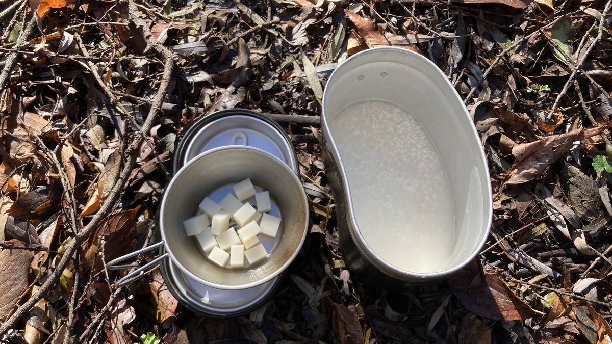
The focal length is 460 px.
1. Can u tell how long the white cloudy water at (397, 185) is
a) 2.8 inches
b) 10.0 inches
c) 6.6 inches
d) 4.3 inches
c
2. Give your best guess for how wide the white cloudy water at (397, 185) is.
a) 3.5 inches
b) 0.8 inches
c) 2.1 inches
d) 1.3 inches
a
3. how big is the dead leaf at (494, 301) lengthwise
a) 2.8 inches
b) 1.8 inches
a
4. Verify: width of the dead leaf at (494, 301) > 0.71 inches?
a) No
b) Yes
b
